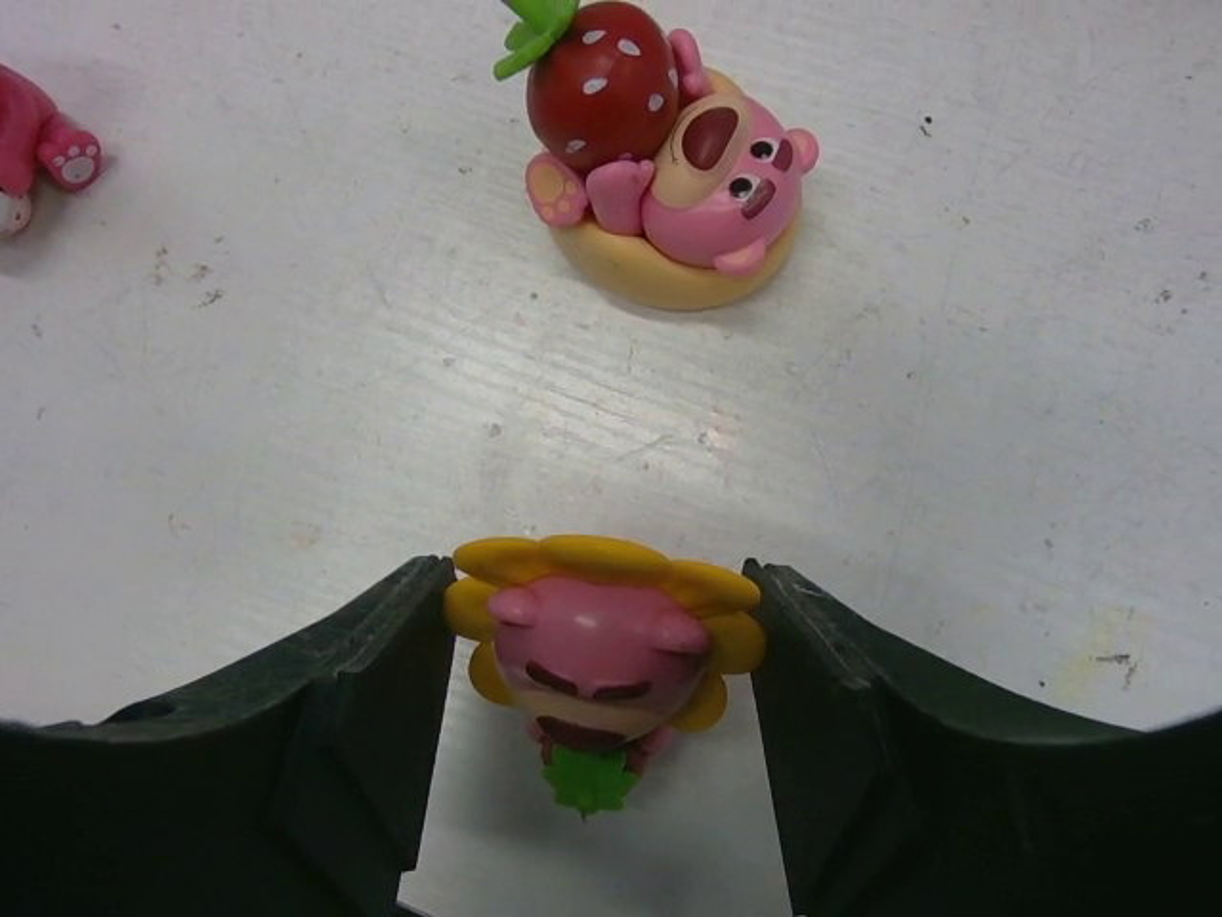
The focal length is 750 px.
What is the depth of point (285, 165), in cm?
19.3
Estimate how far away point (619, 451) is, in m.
0.175
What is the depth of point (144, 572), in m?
0.179
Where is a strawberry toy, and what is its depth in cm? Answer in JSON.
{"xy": [600, 58], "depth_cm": 13.4}
